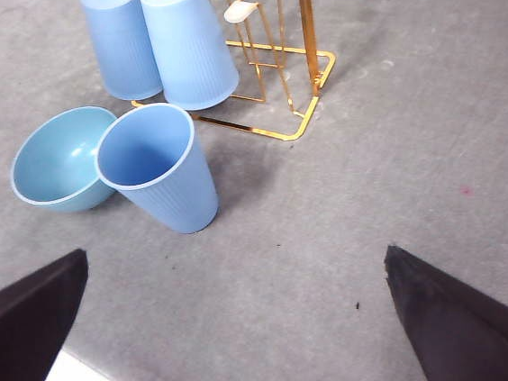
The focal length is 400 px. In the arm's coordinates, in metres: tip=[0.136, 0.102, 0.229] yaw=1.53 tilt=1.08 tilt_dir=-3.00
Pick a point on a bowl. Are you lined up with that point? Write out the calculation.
Bowl: at (54, 176)
Where the gripper would land, going straight down: below the image
Offset right in the image ≈ -0.265 m
Offset up in the image ≈ 0.211 m
Image right, in the arm's axes = (cos(yaw), sin(yaw)) = (cos(1.53), sin(1.53)) = (0.041, 0.999)
Image up, in the arm's axes = (-sin(yaw), cos(yaw)) = (-0.999, 0.041)
Move = offset right · image right + offset up · image up = -0.265 · (0.041, 0.999) + 0.211 · (-0.999, 0.041) = (-0.222, -0.256) m
New position = tip + move = (0.136, 0.102) + (-0.222, -0.256) = (-0.086, -0.154) m
Length of the move = √((-0.222)² + (-0.256)²) = 0.339 m
Lined up (within 0.02 m)? 0.339 ≥ 0.02, so no
